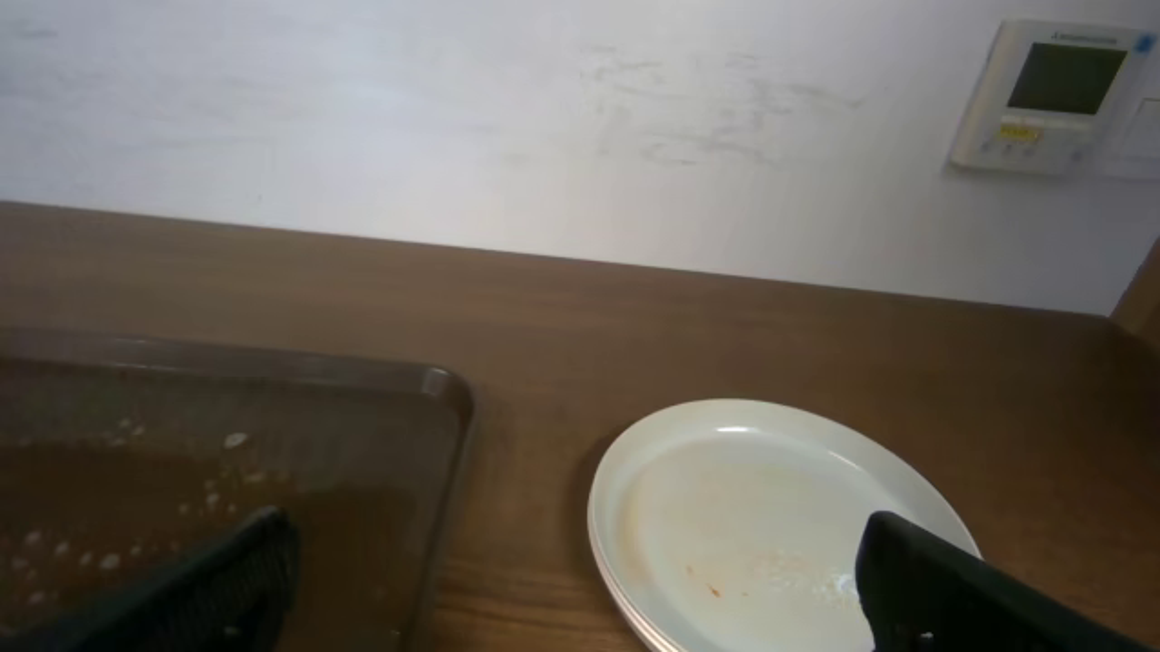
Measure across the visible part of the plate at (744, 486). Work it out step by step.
True size ~ 19.0 cm
Edges: (589, 526), (963, 526)
Apparent size = 963 - 589 = 374 px
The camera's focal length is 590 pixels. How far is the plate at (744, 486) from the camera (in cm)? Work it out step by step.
Distance from the camera = focal length * true size / apparent size = 590 * 19.0 / 374 = 30.0 cm
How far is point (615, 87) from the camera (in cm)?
54.5
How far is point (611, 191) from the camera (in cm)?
59.3
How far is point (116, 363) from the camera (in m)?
0.393
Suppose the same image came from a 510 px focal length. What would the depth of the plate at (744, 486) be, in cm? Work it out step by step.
Distance from the camera = focal length * true size / apparent size = 510 * 19.0 / 374 = 25.9 cm
